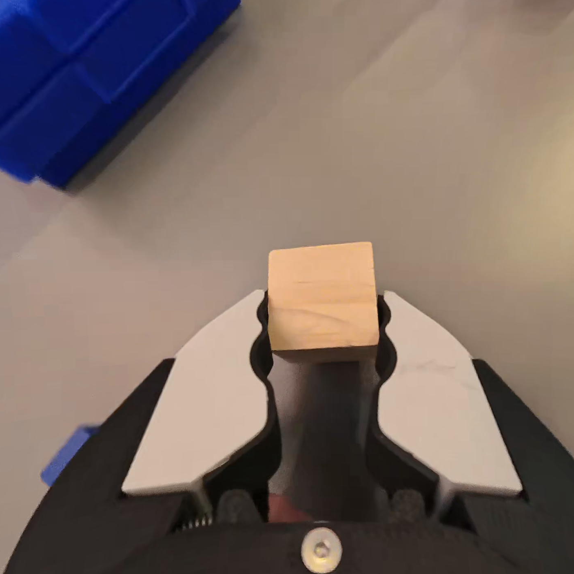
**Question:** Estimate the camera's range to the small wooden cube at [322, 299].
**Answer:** 11.6 cm

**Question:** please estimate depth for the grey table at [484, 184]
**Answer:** 16.8 cm

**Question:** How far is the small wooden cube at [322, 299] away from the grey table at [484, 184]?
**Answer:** 12.0 cm

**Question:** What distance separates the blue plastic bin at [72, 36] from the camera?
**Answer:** 19.0 cm

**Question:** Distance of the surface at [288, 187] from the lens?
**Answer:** 19.8 cm

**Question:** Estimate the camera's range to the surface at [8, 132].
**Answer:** 19.0 cm

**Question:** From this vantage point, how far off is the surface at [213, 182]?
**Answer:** 21.3 cm

